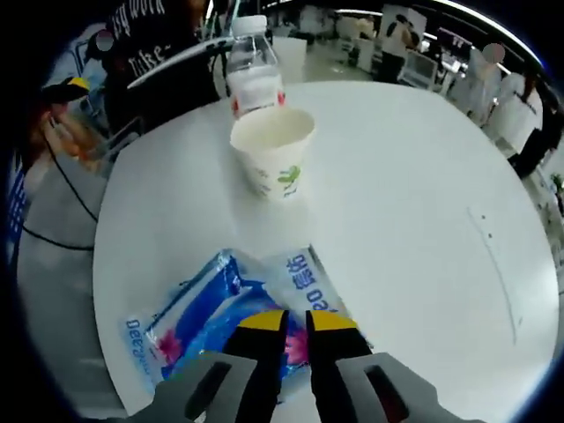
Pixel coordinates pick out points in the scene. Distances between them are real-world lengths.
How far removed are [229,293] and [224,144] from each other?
8.55 inches

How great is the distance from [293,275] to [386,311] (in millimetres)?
96

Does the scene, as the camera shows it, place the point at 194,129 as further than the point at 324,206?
Yes

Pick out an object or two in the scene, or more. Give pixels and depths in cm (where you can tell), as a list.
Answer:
- clear water bottle (253,75)
- paper cup (273,150): 12.9 cm

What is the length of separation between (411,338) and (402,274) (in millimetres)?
70

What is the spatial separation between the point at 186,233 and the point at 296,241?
12.1cm

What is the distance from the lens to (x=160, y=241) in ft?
0.580

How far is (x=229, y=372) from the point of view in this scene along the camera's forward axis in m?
0.046

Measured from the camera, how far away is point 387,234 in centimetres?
18.1

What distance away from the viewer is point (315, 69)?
2.323 m

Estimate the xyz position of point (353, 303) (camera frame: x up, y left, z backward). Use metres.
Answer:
(-0.075, -0.056, -0.148)

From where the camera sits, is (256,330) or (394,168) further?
(394,168)

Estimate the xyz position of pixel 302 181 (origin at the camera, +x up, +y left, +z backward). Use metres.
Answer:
(0.046, -0.013, -0.215)

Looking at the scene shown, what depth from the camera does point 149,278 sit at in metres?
0.154

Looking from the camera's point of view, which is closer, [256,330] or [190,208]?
[256,330]

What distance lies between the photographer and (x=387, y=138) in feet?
0.873

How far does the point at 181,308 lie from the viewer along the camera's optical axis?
12.8 cm

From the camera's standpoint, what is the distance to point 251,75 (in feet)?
0.430
